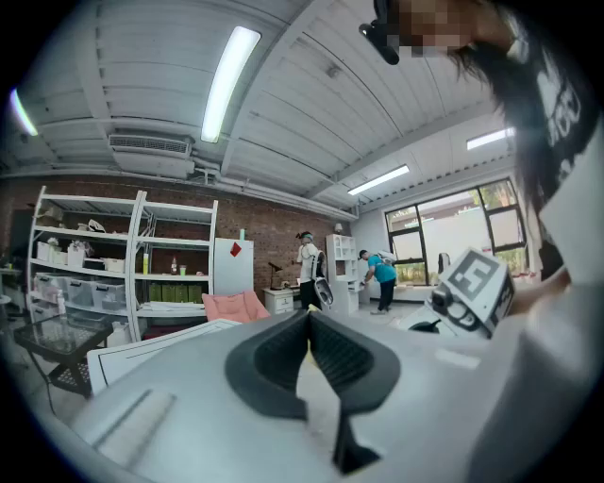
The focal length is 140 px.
the spot at pixel [196, 311] depth:
1.37m
viewer distance to the spot at pixel [370, 308]:
3.15m
depth reading for the spot at pixel [336, 210]:
3.67m
larger camera distance the spot at pixel [214, 178] or the spot at pixel [276, 273]:
the spot at pixel [276, 273]
3D dist the spot at pixel [336, 210] to the spot at pixel [276, 273]:
2.20m
the spot at pixel [277, 176] depth estimate:
2.75m
the spot at pixel [407, 176] range from camera:
2.77m
